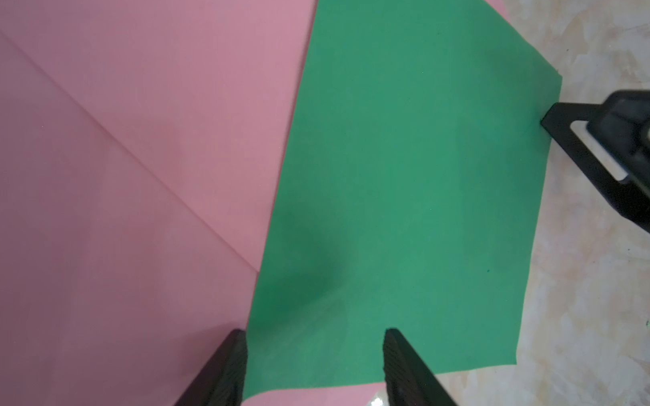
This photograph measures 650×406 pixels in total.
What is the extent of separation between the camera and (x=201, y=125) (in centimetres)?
8.5

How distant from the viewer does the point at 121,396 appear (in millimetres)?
81

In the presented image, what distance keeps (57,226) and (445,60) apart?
162 mm

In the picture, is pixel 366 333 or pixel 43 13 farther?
pixel 366 333

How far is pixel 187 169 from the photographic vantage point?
8.4 cm

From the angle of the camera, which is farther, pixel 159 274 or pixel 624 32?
pixel 624 32

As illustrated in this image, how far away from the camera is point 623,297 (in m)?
0.283

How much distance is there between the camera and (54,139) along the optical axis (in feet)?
0.224

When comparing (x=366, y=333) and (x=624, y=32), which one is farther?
(x=624, y=32)

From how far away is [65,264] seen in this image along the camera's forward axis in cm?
7.2

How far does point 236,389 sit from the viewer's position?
85 mm

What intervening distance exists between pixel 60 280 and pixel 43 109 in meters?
0.043

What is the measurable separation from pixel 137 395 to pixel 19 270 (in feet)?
0.156

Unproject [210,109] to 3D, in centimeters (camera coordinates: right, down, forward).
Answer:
(-3.7, -2.9, 8.6)

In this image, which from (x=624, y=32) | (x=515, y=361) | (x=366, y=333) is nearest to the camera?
(x=366, y=333)

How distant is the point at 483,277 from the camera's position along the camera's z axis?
16.3 centimetres

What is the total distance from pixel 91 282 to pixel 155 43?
68 millimetres

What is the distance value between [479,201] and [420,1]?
10.1 centimetres

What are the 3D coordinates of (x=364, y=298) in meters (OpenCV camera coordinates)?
(0.017, 0.039, 0.121)

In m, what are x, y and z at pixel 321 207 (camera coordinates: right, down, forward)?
(-0.001, 0.001, 0.106)

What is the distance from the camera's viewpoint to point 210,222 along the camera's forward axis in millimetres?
89

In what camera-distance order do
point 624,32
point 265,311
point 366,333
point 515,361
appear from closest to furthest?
point 265,311 < point 366,333 < point 515,361 < point 624,32

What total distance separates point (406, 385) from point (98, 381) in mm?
89
